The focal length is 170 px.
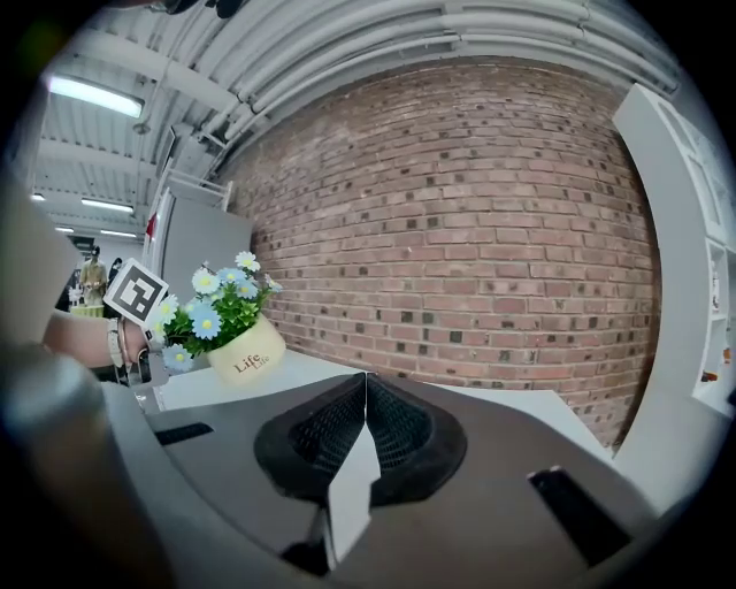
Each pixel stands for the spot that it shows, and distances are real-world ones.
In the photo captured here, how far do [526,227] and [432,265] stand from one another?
0.368 m

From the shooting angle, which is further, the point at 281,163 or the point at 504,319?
the point at 281,163

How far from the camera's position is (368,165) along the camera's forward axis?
0.704 metres

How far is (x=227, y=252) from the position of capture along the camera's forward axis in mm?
828

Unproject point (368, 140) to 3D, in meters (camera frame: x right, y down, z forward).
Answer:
(0.003, -0.746, 0.703)

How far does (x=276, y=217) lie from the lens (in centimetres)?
95.6

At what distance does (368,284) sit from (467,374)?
50.7 centimetres

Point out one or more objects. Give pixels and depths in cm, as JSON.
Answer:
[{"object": "cream flower pot", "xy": [246, 357], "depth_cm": 19.1}]

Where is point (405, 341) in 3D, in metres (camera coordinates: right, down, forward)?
(0.142, 0.187, 0.638)

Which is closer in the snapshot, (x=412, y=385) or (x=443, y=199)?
(x=412, y=385)

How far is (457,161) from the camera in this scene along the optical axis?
54.8 cm

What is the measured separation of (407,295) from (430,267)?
13.1 cm

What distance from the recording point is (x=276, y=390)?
485 millimetres

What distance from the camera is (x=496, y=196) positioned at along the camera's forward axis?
0.498 metres

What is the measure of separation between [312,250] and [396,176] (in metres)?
0.515

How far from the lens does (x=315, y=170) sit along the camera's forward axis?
834 millimetres

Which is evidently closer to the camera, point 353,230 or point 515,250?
point 515,250

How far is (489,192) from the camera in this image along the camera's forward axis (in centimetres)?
50.8
